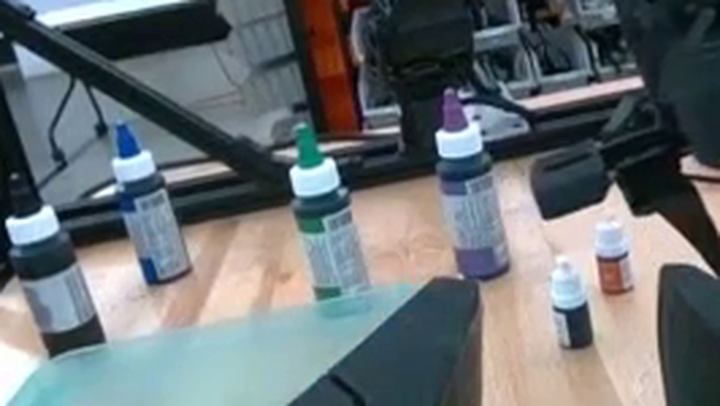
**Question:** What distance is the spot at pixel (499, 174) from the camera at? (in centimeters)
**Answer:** 72.1cm.

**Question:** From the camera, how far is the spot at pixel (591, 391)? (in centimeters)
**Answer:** 40.8cm.

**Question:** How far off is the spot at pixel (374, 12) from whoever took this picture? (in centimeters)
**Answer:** 71.2cm.

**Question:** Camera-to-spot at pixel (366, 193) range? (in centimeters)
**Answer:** 75.4cm.

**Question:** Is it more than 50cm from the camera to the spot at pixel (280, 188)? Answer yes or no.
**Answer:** Yes.

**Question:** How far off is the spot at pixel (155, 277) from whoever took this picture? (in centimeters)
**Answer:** 66.9cm.

